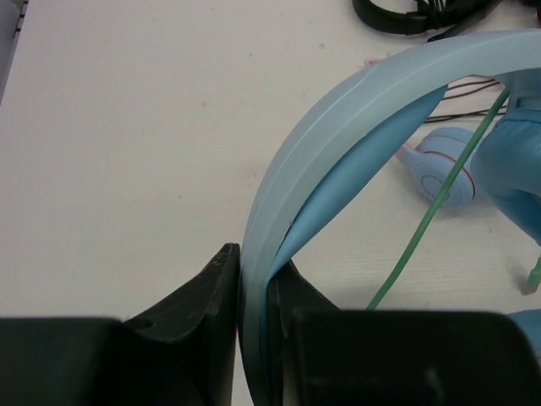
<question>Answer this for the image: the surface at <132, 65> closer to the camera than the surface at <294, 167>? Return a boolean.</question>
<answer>False</answer>
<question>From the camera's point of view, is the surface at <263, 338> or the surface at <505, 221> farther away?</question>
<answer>surface at <505, 221></answer>
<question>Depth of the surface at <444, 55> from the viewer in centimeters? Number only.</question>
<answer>9.3</answer>
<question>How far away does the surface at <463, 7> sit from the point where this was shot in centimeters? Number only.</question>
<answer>46.2</answer>
